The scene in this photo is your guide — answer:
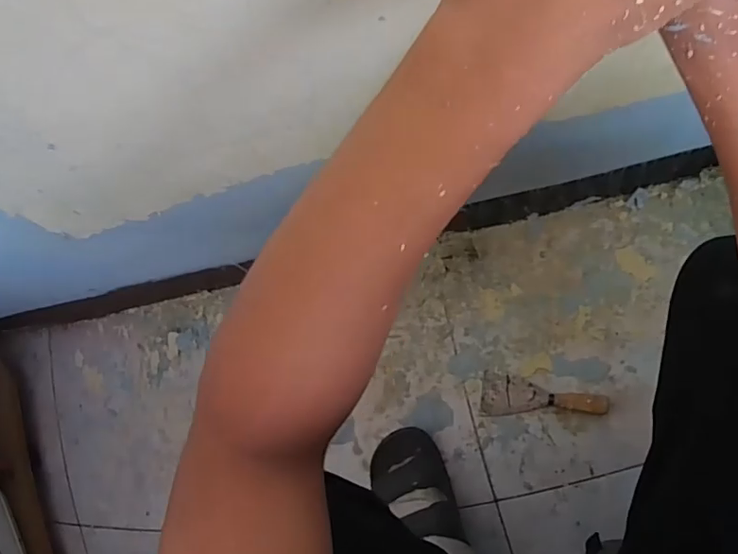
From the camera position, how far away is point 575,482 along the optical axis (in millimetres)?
735

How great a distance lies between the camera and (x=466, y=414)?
0.80 m

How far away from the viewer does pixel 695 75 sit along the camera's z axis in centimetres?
23.3

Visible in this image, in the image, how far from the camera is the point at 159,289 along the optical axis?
95.0 cm

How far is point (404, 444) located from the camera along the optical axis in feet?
2.59

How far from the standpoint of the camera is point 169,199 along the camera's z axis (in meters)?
0.62

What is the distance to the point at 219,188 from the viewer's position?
23.94 inches

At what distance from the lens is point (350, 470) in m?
0.84

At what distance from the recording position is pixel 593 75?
18.96 inches

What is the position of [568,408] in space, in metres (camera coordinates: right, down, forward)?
(0.259, 0.185, 0.747)
